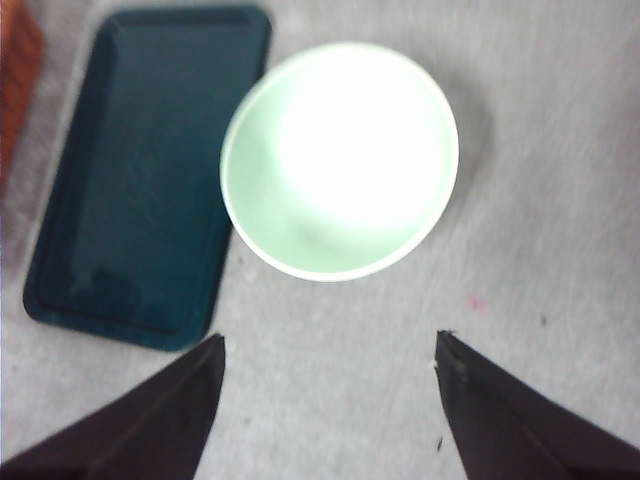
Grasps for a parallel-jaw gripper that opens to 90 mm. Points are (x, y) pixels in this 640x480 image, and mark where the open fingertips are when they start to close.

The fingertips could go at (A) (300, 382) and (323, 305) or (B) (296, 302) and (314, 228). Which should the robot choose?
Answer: B

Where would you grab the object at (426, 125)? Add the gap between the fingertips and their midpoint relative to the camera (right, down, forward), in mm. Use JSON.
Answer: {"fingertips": [[244, 248], [286, 215]], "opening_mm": 35, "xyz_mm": [-41, -4, 292]}

